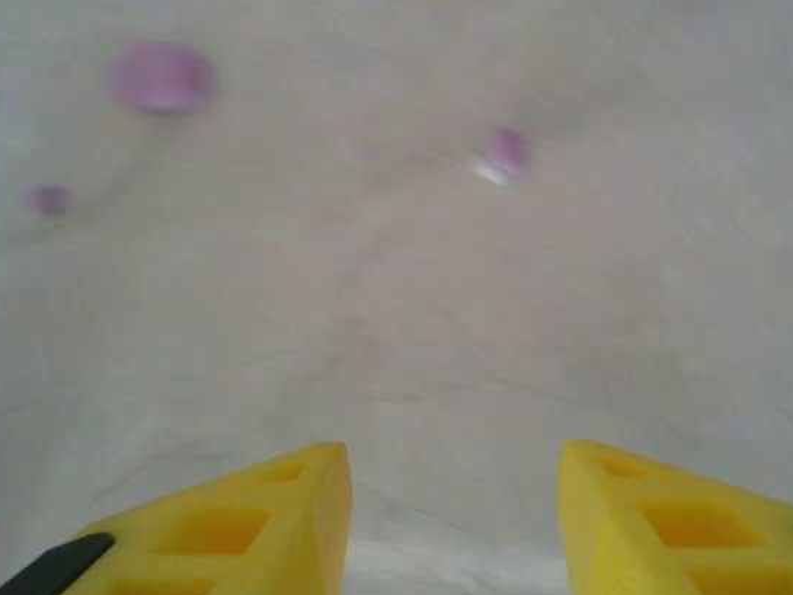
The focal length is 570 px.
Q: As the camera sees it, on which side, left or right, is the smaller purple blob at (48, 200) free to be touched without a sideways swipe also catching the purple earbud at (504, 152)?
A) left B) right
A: A
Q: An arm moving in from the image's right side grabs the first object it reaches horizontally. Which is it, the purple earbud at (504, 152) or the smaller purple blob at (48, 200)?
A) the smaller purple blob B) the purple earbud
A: B
